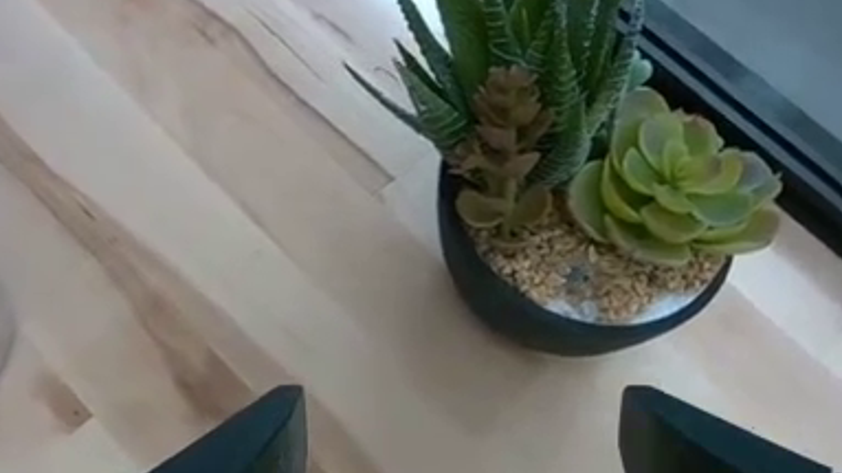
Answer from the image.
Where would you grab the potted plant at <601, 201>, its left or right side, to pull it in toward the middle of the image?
left

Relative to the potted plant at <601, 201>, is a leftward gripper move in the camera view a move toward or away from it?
away from

